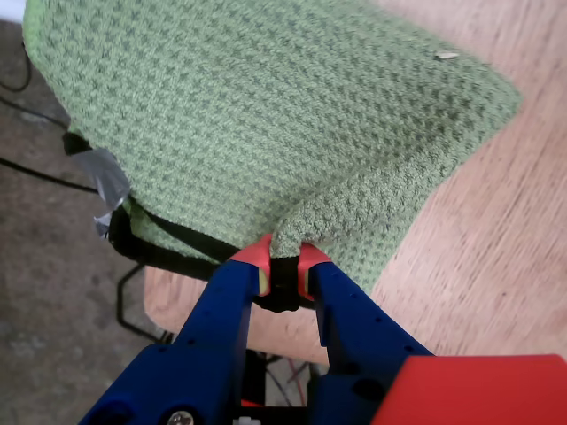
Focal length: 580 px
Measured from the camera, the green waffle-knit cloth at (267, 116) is 20.4 cm away.
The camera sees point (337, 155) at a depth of 21.1 cm.
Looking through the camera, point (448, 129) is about 20.2 cm away.
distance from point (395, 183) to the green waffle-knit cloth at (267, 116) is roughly 5.1 cm
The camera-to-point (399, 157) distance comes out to 20.6 cm.
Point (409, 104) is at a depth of 20.7 cm.
